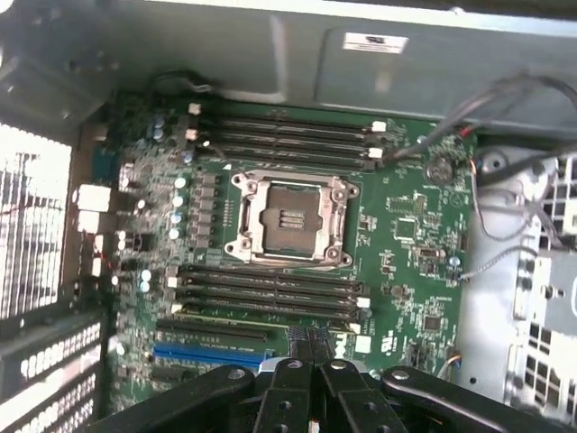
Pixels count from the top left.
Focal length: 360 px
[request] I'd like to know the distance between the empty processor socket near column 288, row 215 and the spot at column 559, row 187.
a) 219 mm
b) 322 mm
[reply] a
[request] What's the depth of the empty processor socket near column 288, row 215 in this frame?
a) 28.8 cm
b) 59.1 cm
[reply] a
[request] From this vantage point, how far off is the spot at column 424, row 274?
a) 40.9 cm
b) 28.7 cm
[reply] b
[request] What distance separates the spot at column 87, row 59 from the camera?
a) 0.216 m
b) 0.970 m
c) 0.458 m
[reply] a
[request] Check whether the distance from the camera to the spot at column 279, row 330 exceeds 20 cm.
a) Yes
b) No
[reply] a
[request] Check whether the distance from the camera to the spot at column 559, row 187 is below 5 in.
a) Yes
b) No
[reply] b
